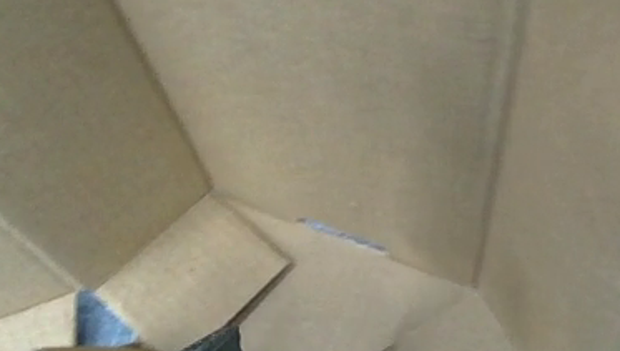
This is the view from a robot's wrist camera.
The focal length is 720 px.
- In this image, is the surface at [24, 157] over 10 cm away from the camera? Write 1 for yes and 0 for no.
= 1
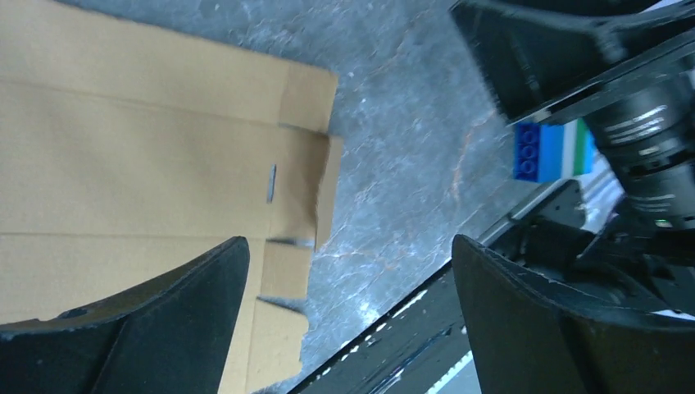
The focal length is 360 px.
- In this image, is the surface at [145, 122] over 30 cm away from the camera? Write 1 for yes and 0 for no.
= 0
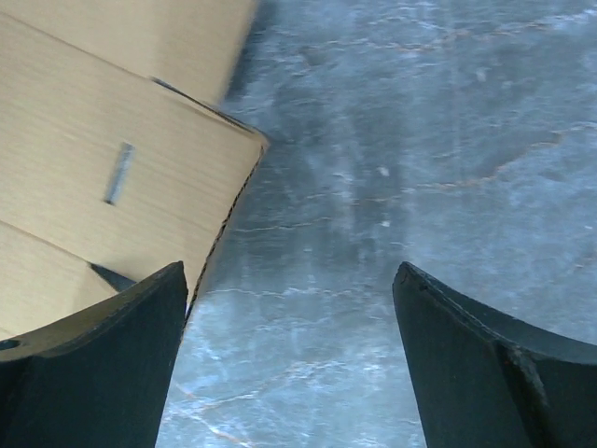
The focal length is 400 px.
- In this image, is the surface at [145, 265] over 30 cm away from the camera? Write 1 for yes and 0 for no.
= 0
